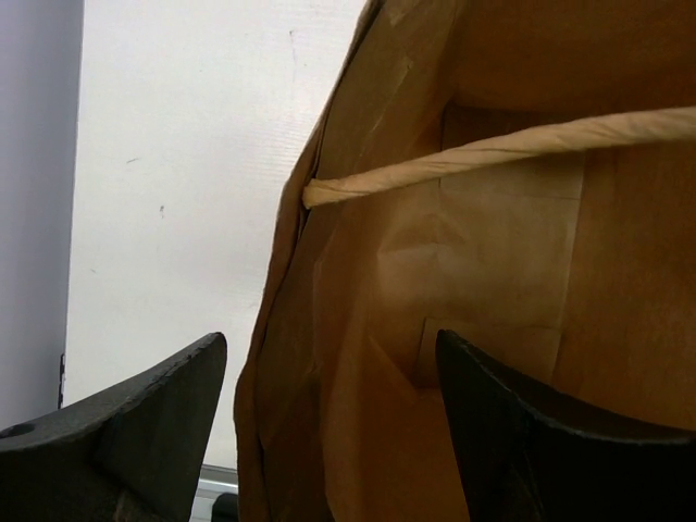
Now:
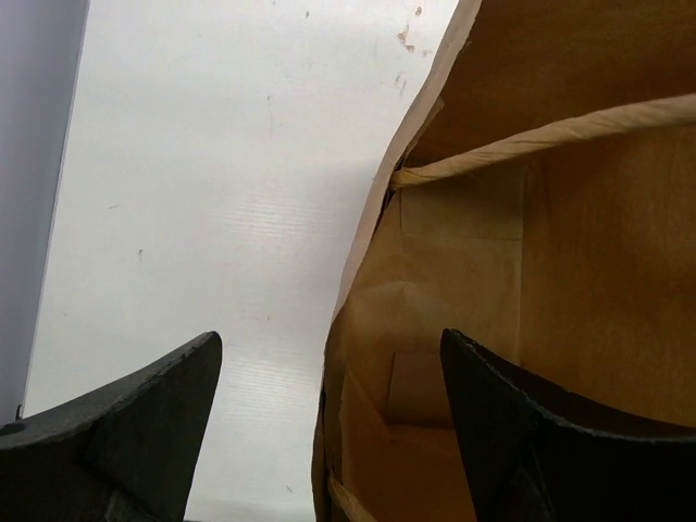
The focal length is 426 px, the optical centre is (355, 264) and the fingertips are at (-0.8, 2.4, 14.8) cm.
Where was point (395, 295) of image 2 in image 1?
[427, 258]
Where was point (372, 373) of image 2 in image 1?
[399, 339]
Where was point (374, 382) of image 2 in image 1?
[401, 347]
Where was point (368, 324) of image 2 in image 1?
[395, 286]
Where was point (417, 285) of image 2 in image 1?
[452, 247]
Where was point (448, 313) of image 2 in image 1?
[486, 278]
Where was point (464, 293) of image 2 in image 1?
[507, 256]
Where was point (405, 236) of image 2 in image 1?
[443, 193]
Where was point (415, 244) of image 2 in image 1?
[455, 201]
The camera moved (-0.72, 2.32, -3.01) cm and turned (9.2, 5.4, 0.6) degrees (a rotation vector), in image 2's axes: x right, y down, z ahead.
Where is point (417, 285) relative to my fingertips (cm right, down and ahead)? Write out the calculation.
Same point in image 1: (452, 247)
Lens distortion: small
With the camera's turn undone = (452, 247) rotated by (-9.2, -5.4, -0.6) degrees = (411, 315)
Disparity in y = 315 − 285 = 30 px
Pixels from centre = 315 − 264 = 51 px
Depth = (focal length × move down − pixels from centre × move ahead) / disparity = (426 × 2.32 − 51 × (-3.01)) / 30 = (988.32 − (-153.51)) / 30 = 1141.83 / 30 = 38.1 cm
Right of the camera = (x − centre x) × depth / focal length = (417 − 355) × 38.1 / 426 = 5.5 cm
Down from the camera = (y − centre y) × depth / focal length = (285 − 264) × 38.1 / 426 = 1.9 cm
From the fingertips = (right, down, depth) − fingertips = (5.5, 1.9, 38.1) − (-0.8, 2.4, 14.8) = (6.3, -0.5, 23.3) cm
Would closing now pinch that exact spot? no
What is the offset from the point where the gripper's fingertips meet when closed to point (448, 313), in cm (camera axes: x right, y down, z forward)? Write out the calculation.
Same point in image 1: (486, 278)
Lens distortion: small
With the camera's turn undone = (486, 278) rotated by (-9.2, -5.4, -0.6) degrees = (446, 345)
Disparity in y = 345 − 313 = 32 px
Pixels from centre = 345 − 264 = 81 px
Depth = (focal length × move down − pixels from centre × move ahead) / disparity = (426 × 2.32 − 81 × (-3.01)) / 32 = (988.32 − (-243.81)) / 32 = 1232.13 / 32 = 38.5 cm
Right of the camera = (x − centre x) × depth / focal length = (448 − 355) × 38.5 / 426 = 8.4 cm
Down from the camera = (y − centre y) × depth / focal length = (313 − 264) × 38.5 / 426 = 4.4 cm
From the fingertips = (right, down, depth) − fingertips = (8.4, 4.4, 38.5) − (-0.8, 2.4, 14.8) = (9.2, 2.0, 23.7) cm
Would closing now pinch that exact spot? no
